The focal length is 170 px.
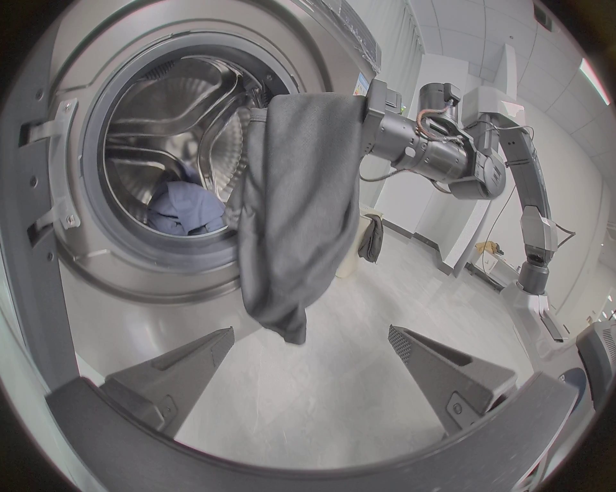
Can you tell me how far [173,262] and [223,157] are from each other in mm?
378

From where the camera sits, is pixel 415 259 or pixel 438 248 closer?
pixel 415 259

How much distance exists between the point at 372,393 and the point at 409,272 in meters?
1.061

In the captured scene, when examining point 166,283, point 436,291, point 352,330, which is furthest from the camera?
point 436,291

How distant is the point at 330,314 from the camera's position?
63.0 centimetres

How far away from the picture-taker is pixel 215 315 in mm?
294

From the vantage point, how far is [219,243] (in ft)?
0.938

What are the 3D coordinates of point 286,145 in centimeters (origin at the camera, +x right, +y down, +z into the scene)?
(-2.0, -9.4, 14.3)

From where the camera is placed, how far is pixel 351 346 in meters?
0.515

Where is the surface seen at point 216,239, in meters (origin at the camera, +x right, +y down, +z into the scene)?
(-0.174, -0.012, 0.295)

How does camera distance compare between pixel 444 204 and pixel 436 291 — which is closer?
pixel 436 291

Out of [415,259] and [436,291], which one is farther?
[415,259]

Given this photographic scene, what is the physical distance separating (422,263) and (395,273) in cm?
63.6

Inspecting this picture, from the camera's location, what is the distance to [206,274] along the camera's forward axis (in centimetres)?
24.7

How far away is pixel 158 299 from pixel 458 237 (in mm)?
2017

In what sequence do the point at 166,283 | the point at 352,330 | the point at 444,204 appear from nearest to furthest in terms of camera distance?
1. the point at 166,283
2. the point at 352,330
3. the point at 444,204

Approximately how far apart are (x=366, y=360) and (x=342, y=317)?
7.62 inches

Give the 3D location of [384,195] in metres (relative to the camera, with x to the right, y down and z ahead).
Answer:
(1.094, -0.706, 2.201)

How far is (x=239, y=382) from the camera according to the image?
32.5 cm

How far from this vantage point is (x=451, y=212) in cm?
186.1

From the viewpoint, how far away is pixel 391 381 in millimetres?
410

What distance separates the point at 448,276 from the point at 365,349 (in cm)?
153.4

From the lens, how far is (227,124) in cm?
38.5
